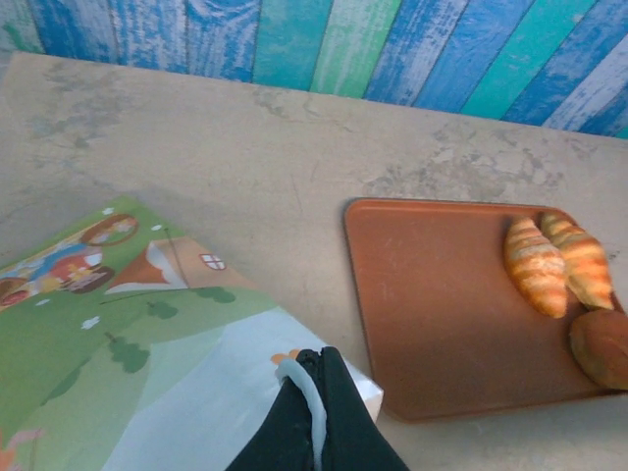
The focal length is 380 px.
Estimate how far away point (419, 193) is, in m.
0.550
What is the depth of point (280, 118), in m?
0.560
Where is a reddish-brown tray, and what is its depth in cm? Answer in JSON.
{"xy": [461, 347], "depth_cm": 43.8}
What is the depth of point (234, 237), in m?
0.442
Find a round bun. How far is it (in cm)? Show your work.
Position in the image: (599, 334)
Endpoints: (599, 310), (599, 384)
Size in pixels = 384 − 310 = 74 px
Real size ≈ 8.8 cm
Distance = focal length × real size ÷ size in pixels = 380 × 8.8 ÷ 74 = 45.2 cm
